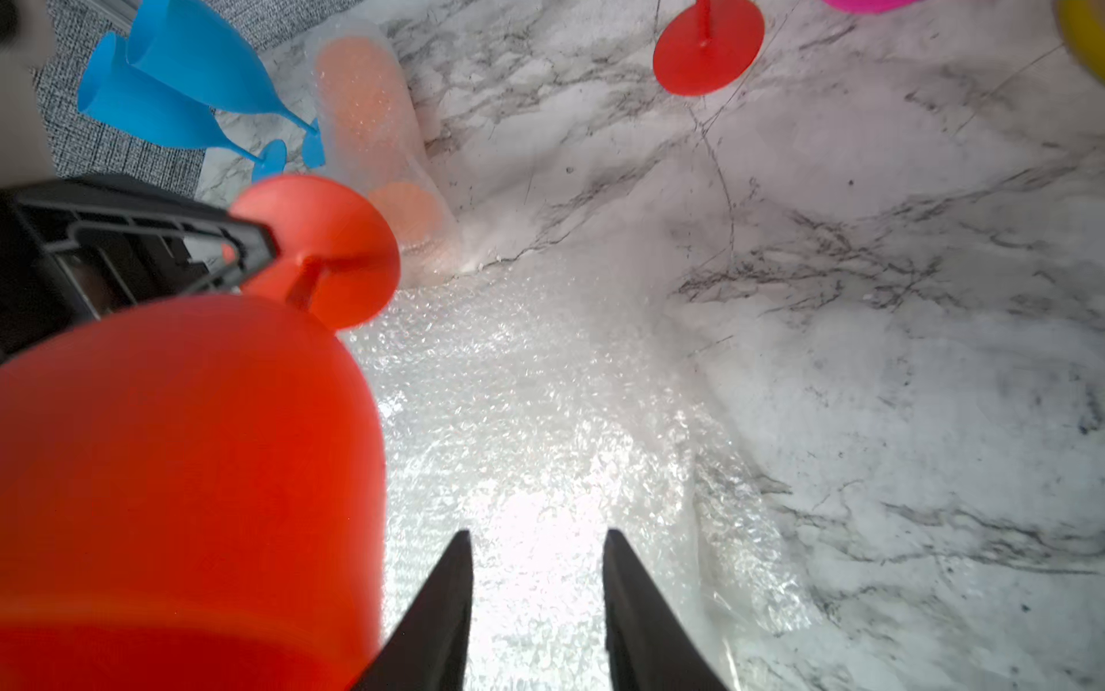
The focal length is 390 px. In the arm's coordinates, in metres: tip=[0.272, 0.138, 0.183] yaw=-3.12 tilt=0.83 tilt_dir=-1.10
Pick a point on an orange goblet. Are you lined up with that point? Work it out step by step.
Orange goblet: pixel (359, 101)
Where the gripper would land if it went straight down: (655, 489)
Offset right in the picture ≈ -0.220 m
Offset up in the picture ≈ 0.300 m
Picture right, in the arm's axes = (cos(yaw), sin(yaw)) = (cos(-3.12), sin(-3.12)) = (-1.000, -0.022)
Picture up, in the arm's axes = (-sin(yaw), cos(yaw)) = (0.022, -1.000)
Move = offset right × picture right + offset up × picture up = -0.220 × (-1.000, -0.022) + 0.300 × (0.022, -1.000) = (0.227, -0.295) m
Goal = tip + move = (0.272, 0.138) + (0.227, -0.295) = (0.499, -0.157) m
Length of the move = √(0.227² + (-0.295)²) = 0.372 m
Lined up (within 0.02 m)? 0.372 ≥ 0.02, so no
